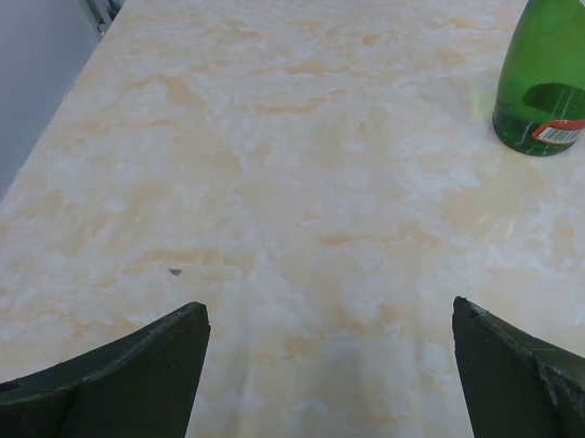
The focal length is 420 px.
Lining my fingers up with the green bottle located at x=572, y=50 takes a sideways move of 13.2 centimeters right.
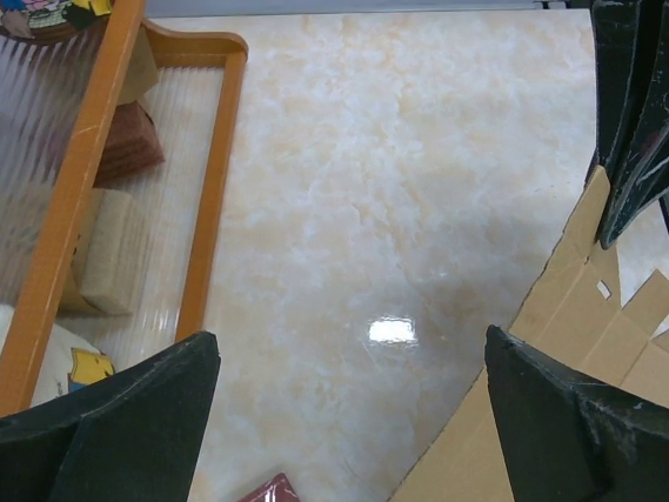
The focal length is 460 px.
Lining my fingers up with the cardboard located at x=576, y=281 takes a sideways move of 12.3 centimeters right.
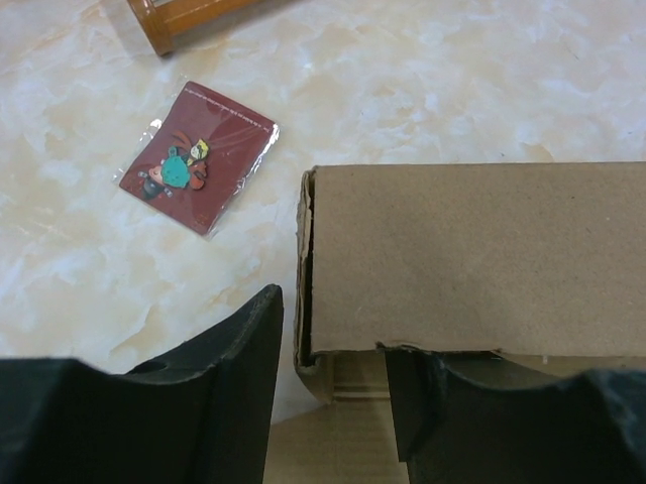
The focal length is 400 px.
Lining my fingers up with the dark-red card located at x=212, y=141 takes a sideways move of 6.2 centimeters left.
